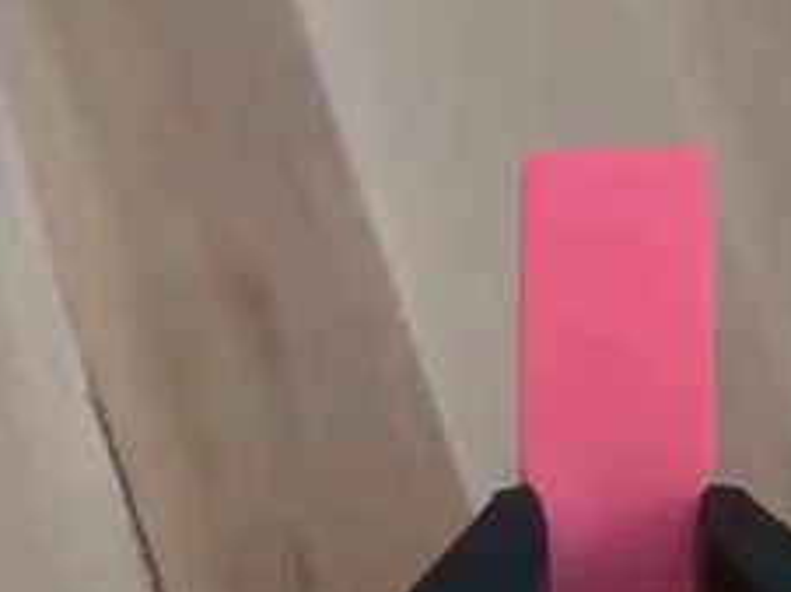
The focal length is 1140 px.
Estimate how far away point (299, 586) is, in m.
0.144
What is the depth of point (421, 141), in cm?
14.9
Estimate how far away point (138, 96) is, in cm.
15.3
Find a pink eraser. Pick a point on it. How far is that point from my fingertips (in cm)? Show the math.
Where the fingertips would meet: at (632, 540), depth ~ 10.9 cm
Pink eraser: at (614, 401), depth ~ 10.2 cm
Forward = object depth - fingertip depth = 10.2 - 10.9 = -0.7 cm
Right of the fingertips ~ -0.2 cm
Down from the fingertips ~ -1.4 cm
Distance = sqrt(forward**2 + right**2 + down**2) = sqrt((-0.7)**2 + (-0.2)**2 + (-1.4)**2) = 1.6 cm
